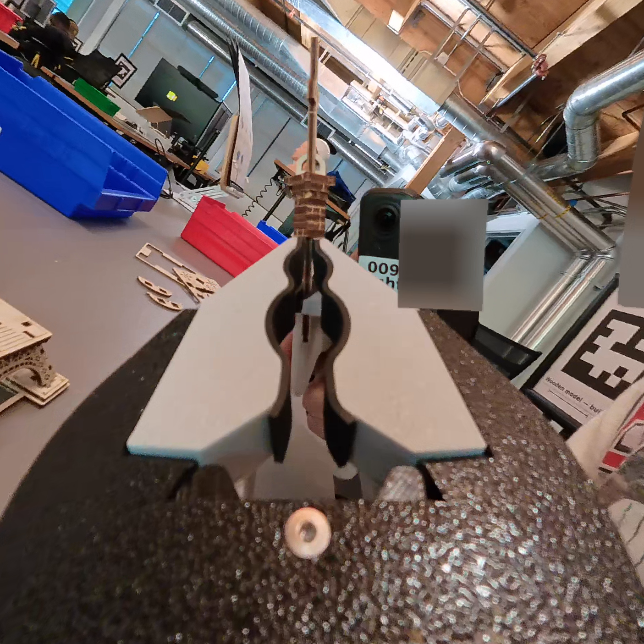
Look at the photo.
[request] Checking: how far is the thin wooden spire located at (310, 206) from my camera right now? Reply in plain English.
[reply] Roughly 135 millimeters from the viewpoint.
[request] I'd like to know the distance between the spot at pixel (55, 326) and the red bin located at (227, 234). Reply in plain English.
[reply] Approximately 532 millimeters.
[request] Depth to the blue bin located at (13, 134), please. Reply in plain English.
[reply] Looks like 393 millimeters.
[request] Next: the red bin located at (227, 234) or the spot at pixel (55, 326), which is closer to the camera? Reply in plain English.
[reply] The spot at pixel (55, 326) is nearer.
